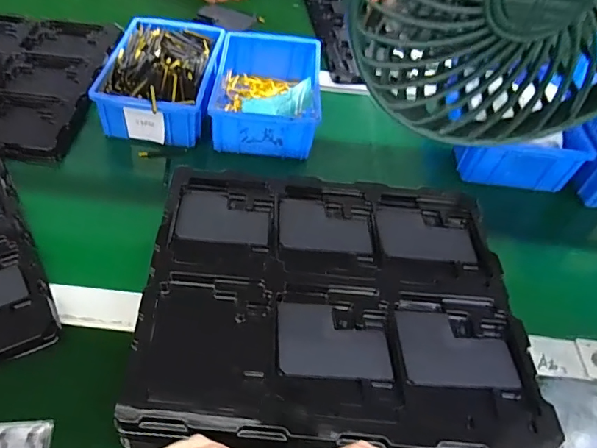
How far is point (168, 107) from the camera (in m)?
0.593
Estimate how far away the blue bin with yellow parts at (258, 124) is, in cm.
63.1
